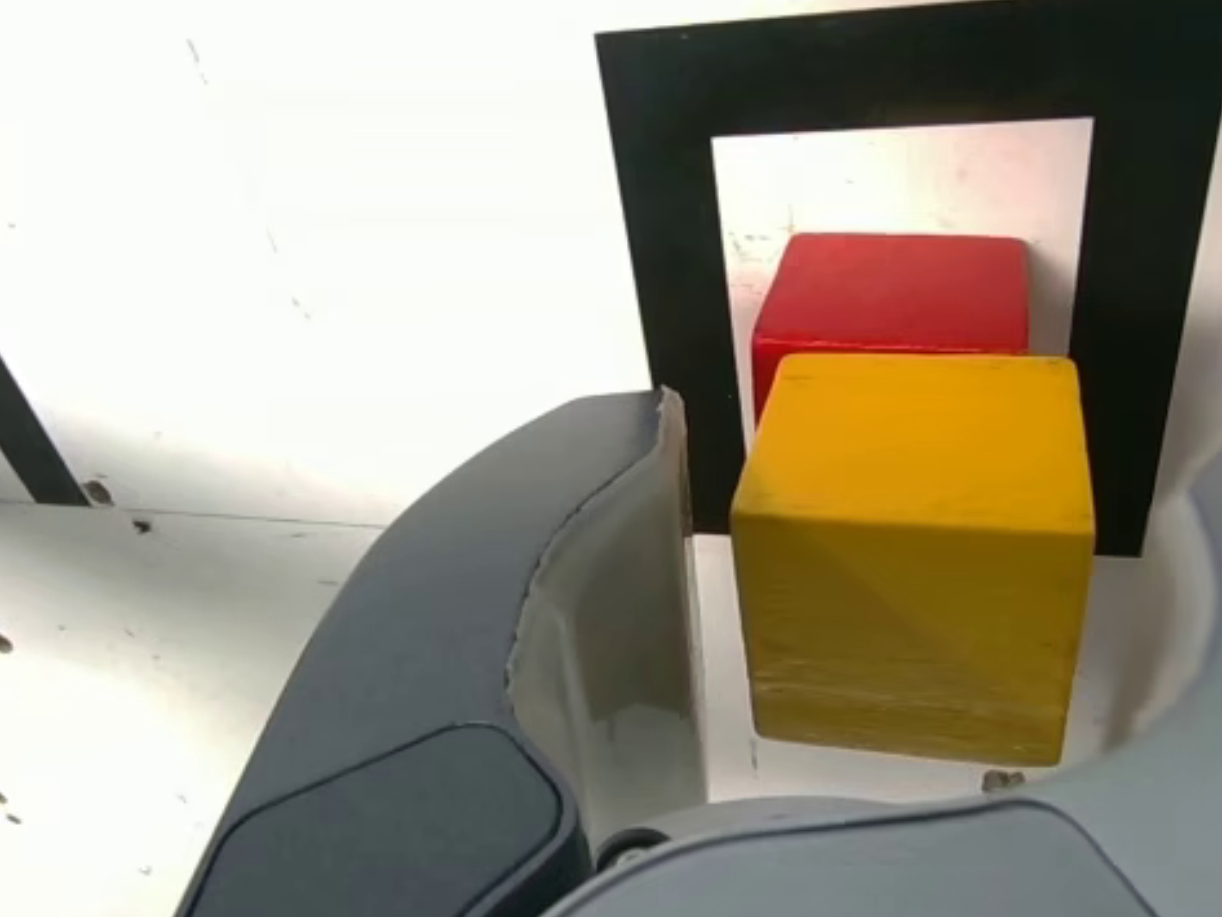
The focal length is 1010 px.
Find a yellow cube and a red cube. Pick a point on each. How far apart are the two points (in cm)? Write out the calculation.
Yellow cube: at (913, 512), depth ≈ 11.2 cm
Red cube: at (848, 293), depth ≈ 15.9 cm
Difference in the image plane ≈ 3.4 cm
Depth difference = 15.9 - 11.2 = 4.7 cm
Distance = √(difference in the image plane² + depth difference²) = √(3.4² + 4.7²) = 5.8 cm
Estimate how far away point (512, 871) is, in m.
0.065
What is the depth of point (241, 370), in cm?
23.3
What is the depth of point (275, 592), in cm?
28.0
